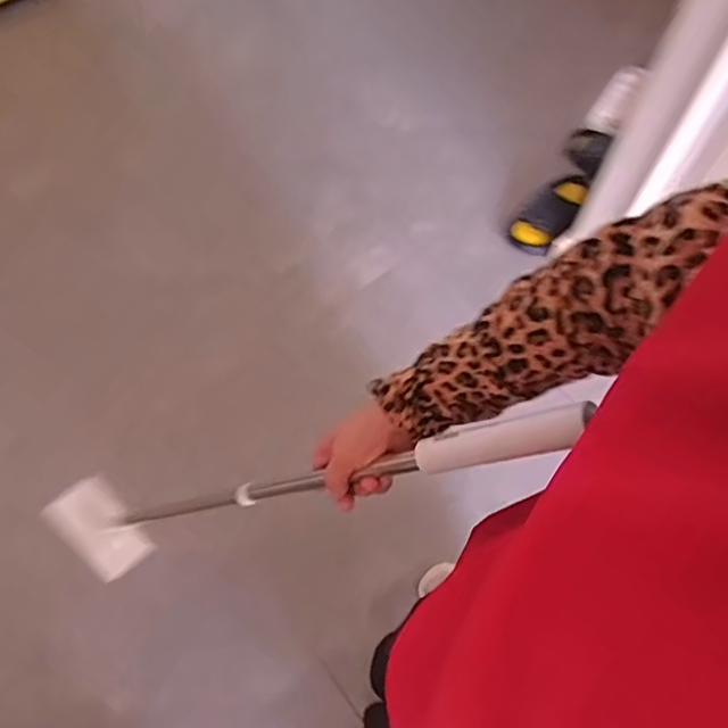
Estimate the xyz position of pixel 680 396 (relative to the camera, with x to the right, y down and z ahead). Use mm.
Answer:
(114, 12, 231)

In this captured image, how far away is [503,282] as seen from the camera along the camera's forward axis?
1706 millimetres

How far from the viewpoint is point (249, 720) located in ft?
4.217

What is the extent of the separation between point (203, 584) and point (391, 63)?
1561 mm

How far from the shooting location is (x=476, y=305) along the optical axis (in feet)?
5.531

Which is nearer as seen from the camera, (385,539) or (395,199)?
(385,539)

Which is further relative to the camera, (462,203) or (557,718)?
(462,203)

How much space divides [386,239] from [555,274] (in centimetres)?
143.8

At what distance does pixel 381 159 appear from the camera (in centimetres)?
188.1

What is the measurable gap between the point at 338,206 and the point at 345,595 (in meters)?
1.038

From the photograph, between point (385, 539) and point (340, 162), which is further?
point (340, 162)

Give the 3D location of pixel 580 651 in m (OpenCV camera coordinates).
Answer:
(0.078, 0.104, 0.232)

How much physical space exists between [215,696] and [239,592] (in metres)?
0.202

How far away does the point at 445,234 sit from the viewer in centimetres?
185.4

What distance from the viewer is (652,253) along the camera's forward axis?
1.092 feet

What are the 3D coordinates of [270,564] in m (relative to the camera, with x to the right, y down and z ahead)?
(-0.199, 0.427, 1.360)

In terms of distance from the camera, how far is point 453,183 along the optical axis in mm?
1909

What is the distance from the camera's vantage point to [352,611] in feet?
4.516

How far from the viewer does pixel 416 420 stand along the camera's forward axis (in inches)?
19.99

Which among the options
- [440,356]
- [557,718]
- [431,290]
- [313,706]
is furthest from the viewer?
[431,290]

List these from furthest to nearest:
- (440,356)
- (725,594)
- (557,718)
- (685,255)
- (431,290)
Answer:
(431,290), (440,356), (685,255), (557,718), (725,594)

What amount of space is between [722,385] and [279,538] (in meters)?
1.247

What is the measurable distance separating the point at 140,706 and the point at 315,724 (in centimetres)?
34.9
